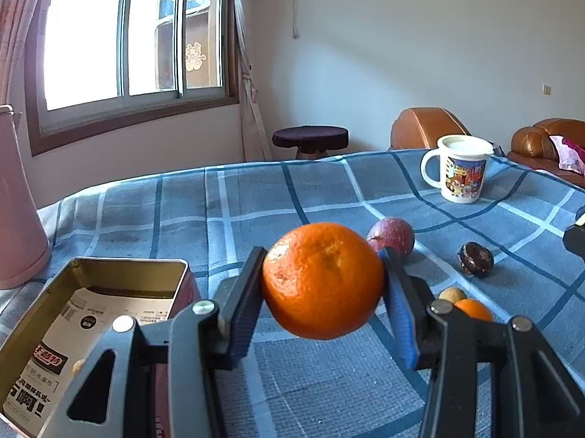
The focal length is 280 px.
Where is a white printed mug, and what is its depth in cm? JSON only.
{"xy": [461, 169], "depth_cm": 40.8}
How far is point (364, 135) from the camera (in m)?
2.541
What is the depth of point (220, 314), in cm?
7.3
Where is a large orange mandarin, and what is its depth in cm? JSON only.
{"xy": [325, 294], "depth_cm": 8.5}
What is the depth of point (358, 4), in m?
2.151
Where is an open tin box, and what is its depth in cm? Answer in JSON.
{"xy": [178, 267], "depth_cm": 21.4}
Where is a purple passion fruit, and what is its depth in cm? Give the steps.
Position in the image: (395, 230)
Edge pixels: (369, 229), (414, 242)
Apparent size = √((414 − 369)² + (242 − 229)²) = 47 px
Actual size ≈ 4.9 cm
Depth = focal length × actual size / apparent size = 280 × 4.9 / 47 = 29.2 cm
